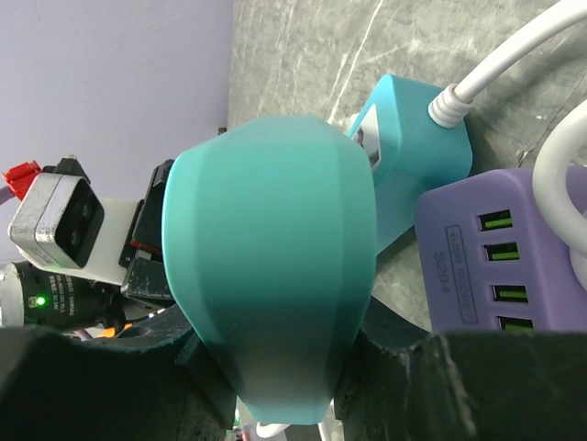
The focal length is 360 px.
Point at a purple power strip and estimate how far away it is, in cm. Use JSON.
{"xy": [498, 271], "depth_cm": 10.7}
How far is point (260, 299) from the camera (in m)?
0.066
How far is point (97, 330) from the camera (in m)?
0.272
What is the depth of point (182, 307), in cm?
6.8
